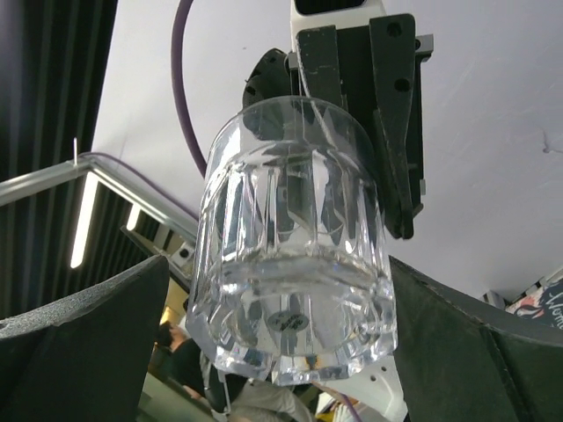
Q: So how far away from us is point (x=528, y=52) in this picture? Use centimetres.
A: Approximately 49.8 cm.
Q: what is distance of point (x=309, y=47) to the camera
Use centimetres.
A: Approximately 17.4 cm.
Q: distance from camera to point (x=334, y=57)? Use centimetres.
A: Approximately 17.1 cm.
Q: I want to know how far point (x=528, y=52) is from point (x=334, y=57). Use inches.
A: Approximately 19.4 in.
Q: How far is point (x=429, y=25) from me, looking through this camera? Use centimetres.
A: Approximately 52.8 cm.
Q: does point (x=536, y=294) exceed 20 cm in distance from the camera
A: Yes.
